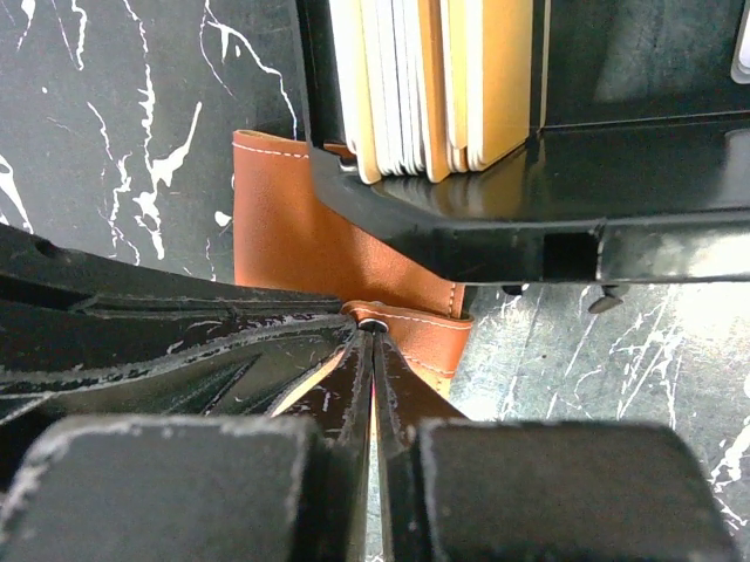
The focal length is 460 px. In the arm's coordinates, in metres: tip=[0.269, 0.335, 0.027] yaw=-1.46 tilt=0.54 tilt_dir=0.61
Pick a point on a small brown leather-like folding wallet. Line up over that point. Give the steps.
Small brown leather-like folding wallet: at (293, 245)
Spot straight below the gripper: (389, 320)
Error right in the image ≈ -0.027 m
Error up in the image ≈ 0.031 m
Image right, in the arm's axes = (cos(yaw), sin(yaw)) = (cos(-1.46), sin(-1.46)) = (0.111, -0.994)
Image up, in the arm's axes = (-sin(yaw), cos(yaw)) = (0.994, 0.111)
Move = error right × image right + error up × image up = -0.027 × (0.111, -0.994) + 0.031 × (0.994, 0.111) = (0.028, 0.030) m
Goal = tip + move = (0.269, 0.335) + (0.028, 0.030) = (0.297, 0.365) m
Distance to move = √(0.028² + 0.030²) = 0.041 m
Lined up before moving (within 0.02 m)? 0.041 ≥ 0.02, so no
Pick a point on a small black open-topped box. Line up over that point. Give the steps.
Small black open-topped box: at (628, 190)
Spot straight below the gripper: (389, 320)
Error right in the image ≈ 0.057 m
Error up in the image ≈ 0.061 m
Image right, in the arm's axes = (cos(yaw), sin(yaw)) = (cos(-1.46), sin(-1.46)) = (0.111, -0.994)
Image up, in the arm's axes = (-sin(yaw), cos(yaw)) = (0.994, 0.111)
Move = error right × image right + error up × image up = 0.057 × (0.111, -0.994) + 0.061 × (0.994, 0.111) = (0.067, -0.050) m
Goal = tip + move = (0.269, 0.335) + (0.067, -0.050) = (0.336, 0.285) m
Distance to move = √(0.067² + (-0.050)²) = 0.084 m
Lined up before moving (within 0.02 m)? 0.084 ≥ 0.02, so no
